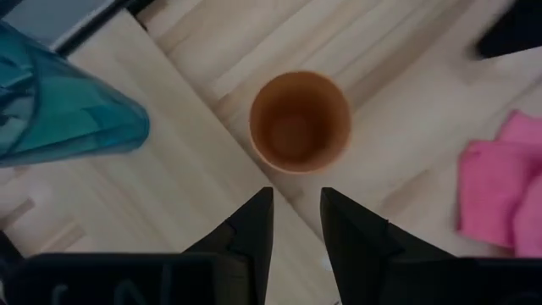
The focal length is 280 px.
In a depth map where nearer surfaces are rendered brighter, which of the orange cup @ <298, 121> or the teal cup @ <58, 110> would appear brighter? The teal cup
If this photo were mirrored horizontally, which would appear on the right, the teal cup @ <58, 110> or the orange cup @ <298, 121>? The teal cup
After spinning the image half a turn, is the teal cup @ <58, 110> on the right-hand side? Yes
If the gripper traveled in a straight line from the camera to each object, which trip would be longer, the teal cup @ <58, 110> or the orange cup @ <298, 121>? The orange cup
